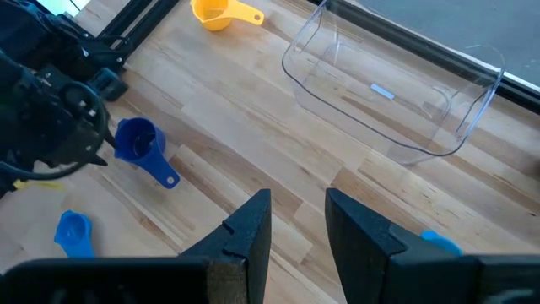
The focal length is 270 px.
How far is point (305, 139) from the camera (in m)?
0.456
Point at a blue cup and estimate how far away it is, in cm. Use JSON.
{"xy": [139, 138], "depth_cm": 47.5}
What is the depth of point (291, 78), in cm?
49.0
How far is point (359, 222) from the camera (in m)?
0.075
